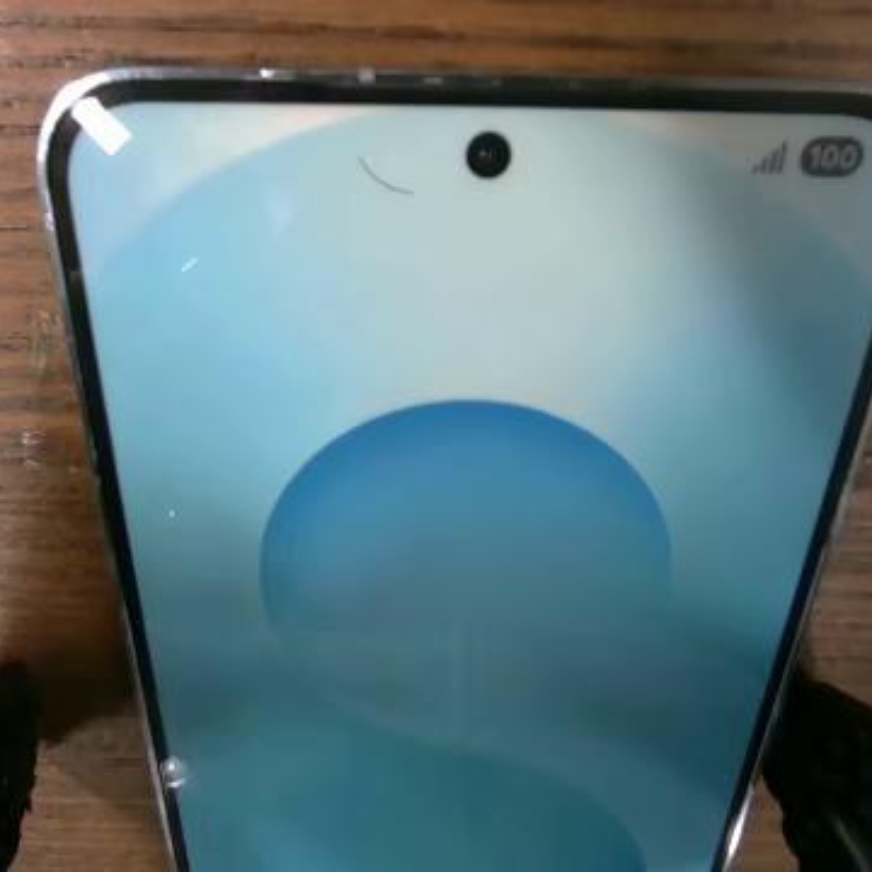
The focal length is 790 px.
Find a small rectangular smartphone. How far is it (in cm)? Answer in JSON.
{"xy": [488, 313], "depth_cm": 6.8}
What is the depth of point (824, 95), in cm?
6.2
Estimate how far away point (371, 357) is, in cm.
7.0
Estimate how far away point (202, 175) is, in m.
0.06
